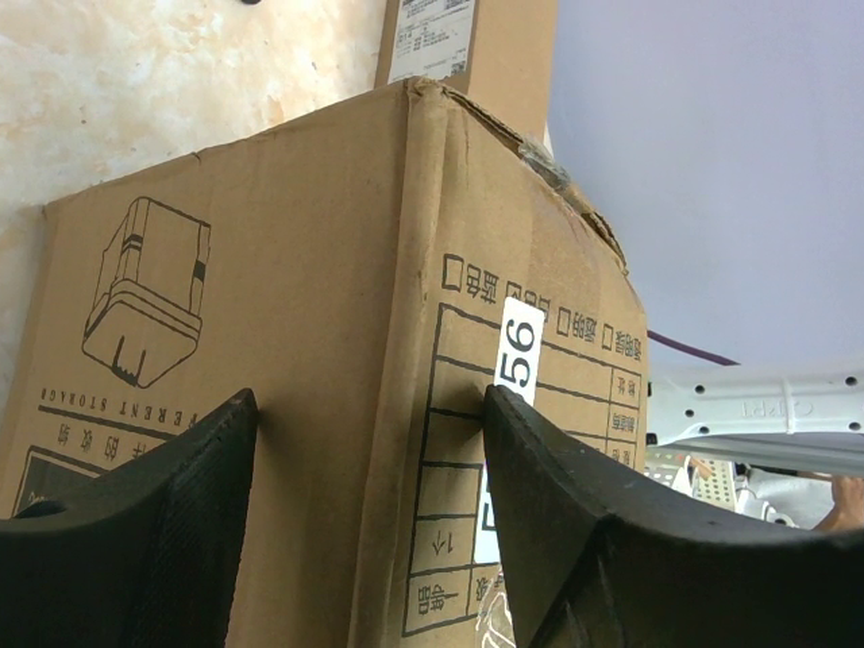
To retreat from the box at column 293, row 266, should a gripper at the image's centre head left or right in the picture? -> right
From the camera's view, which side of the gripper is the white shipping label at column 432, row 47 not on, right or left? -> left
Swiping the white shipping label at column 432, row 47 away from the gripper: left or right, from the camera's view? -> right
